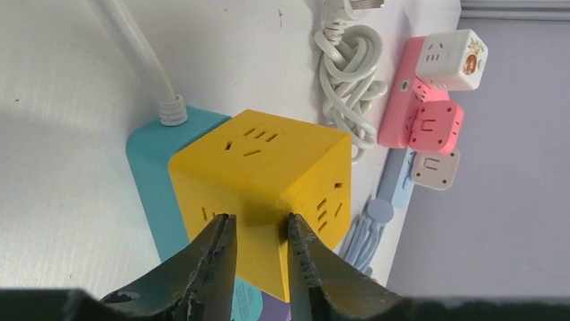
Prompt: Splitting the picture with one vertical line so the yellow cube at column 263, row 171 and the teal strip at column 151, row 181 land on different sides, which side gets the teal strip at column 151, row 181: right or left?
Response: left

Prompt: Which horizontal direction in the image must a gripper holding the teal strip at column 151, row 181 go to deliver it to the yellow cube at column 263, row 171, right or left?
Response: right

